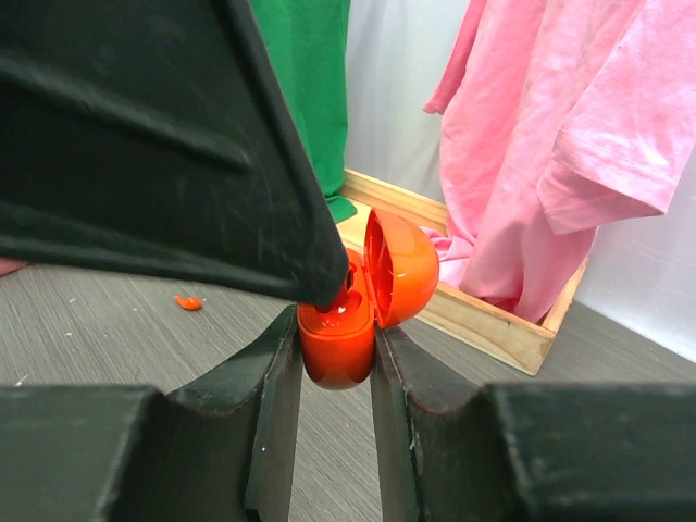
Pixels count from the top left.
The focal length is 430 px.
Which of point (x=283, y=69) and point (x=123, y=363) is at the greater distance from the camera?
point (x=283, y=69)
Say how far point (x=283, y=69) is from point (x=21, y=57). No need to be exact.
approximately 617 mm
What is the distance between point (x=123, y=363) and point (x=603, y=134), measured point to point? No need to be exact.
approximately 426 mm
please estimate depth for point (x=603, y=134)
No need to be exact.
approximately 271 mm
